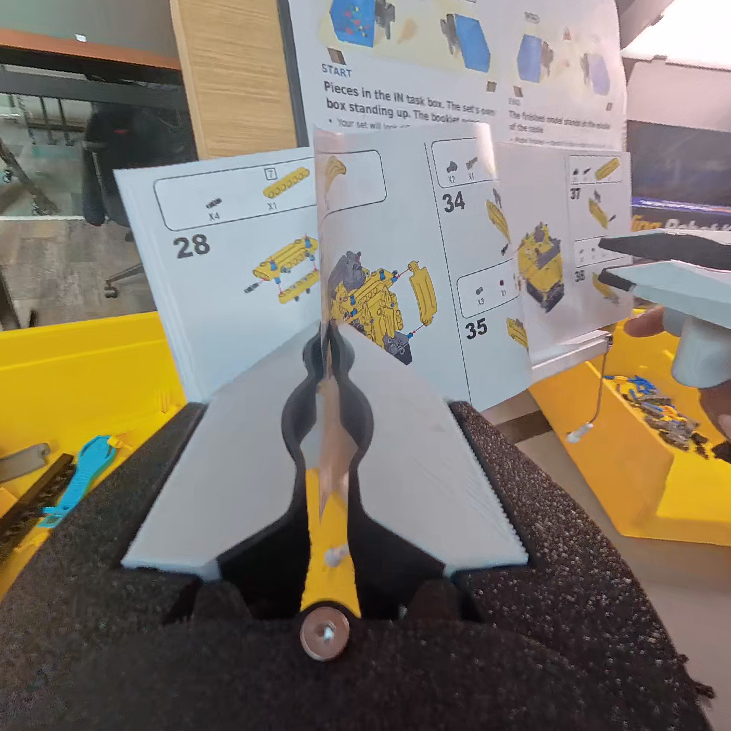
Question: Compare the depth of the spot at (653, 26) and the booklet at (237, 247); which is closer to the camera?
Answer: the booklet at (237, 247)

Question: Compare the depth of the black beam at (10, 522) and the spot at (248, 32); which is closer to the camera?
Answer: the spot at (248, 32)

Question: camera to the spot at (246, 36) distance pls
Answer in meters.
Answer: approx. 0.162 meters

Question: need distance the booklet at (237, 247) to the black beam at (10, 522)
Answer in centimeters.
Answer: approx. 25.6 centimeters

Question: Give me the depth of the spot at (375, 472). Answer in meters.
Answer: approx. 0.080 meters

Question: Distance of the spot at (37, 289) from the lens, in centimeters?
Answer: approx. 199.2 centimeters

